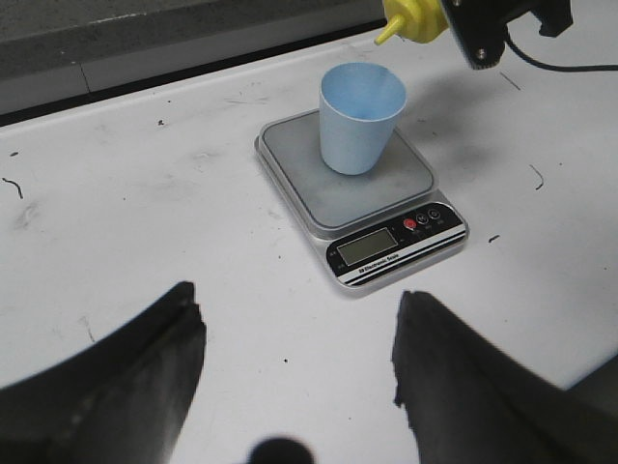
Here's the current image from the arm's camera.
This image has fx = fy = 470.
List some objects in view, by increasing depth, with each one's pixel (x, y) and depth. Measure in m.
digital kitchen scale: [378, 227], 0.440 m
light blue cup: [361, 104], 0.451 m

